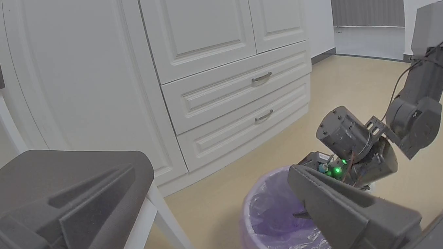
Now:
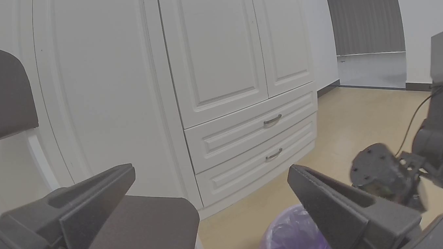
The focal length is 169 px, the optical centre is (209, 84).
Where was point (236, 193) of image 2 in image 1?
[224, 158]
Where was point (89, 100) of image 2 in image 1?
[57, 56]
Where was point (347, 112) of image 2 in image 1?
[343, 79]
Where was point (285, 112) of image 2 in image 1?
[276, 70]
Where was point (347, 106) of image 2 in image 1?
[342, 73]
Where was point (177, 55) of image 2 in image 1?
[150, 2]
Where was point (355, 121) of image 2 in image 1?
[351, 88]
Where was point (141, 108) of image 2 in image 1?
[111, 62]
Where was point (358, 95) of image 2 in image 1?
[354, 63]
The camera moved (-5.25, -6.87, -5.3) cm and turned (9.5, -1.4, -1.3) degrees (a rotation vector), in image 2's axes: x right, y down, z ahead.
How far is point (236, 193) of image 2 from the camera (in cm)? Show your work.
Match in image 1: (224, 158)
Lens distortion: too large to triangulate
Depth by eye ≈ 68.3 cm
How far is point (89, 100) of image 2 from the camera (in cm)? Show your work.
Match in image 1: (57, 56)
Lens distortion: too large to triangulate
Depth by eye ≈ 42.6 cm
